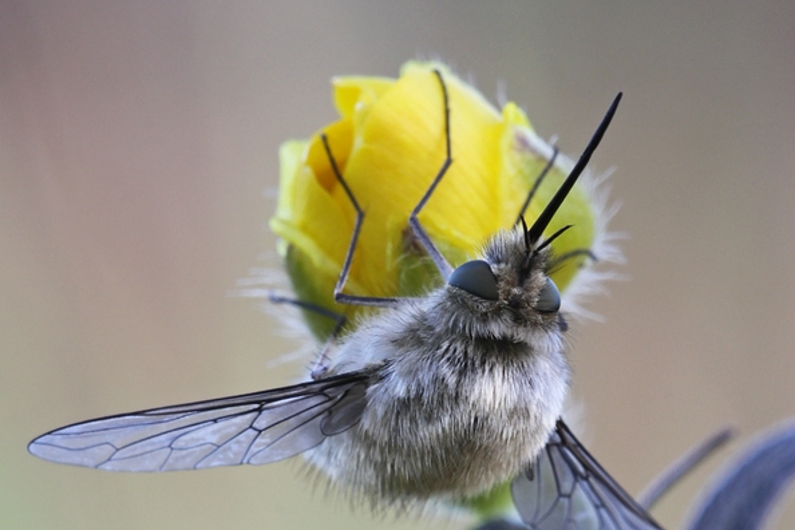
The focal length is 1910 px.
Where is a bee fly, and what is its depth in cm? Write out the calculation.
Position in the image: (426, 402)
Endpoints: (35, 439), (560, 412)
Size in the image = sqrt((560 - 35)^2 + (439 - 412)^2) = 526 px
True size: about 1.5 cm
Depth = focal length * true size / size in the image = 1910 * 1.5 / 526 = 5.4 cm
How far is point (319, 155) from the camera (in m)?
0.057
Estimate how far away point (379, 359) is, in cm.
5.7
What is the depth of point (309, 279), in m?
0.060
